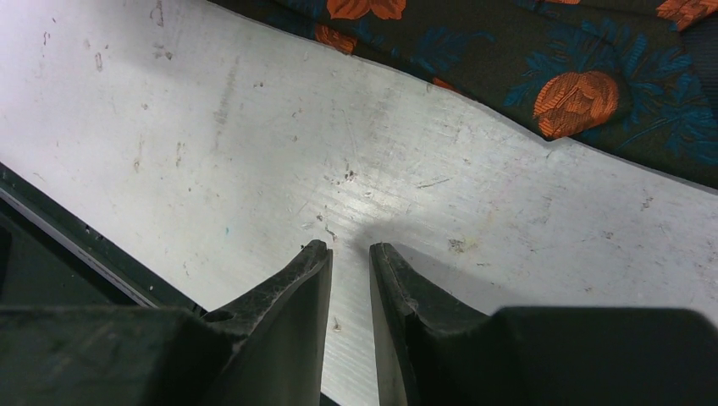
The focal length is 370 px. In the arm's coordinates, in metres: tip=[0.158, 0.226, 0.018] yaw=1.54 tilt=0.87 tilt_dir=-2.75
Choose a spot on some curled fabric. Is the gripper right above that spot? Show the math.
Curled fabric: pixel (577, 65)
Spot straight below the gripper: (364, 240)
Offset right in the picture ≈ 0.078 m
Offset up in the picture ≈ 0.066 m
Picture right, in the arm's axes = (cos(yaw), sin(yaw)) = (cos(1.54), sin(1.54)) = (0.031, 1.000)
Picture up, in the arm's axes = (-sin(yaw), cos(yaw)) = (-1.000, 0.031)
Move = offset right × picture right + offset up × picture up = 0.078 × (0.031, 1.000) + 0.066 × (-1.000, 0.031) = (-0.064, 0.080) m
Goal = tip + move = (0.158, 0.226) + (-0.064, 0.080) = (0.094, 0.306) m
Length of the move = √((-0.064)² + 0.080²) = 0.102 m
Lined up (within 0.02 m)? 0.102 ≥ 0.02, so no
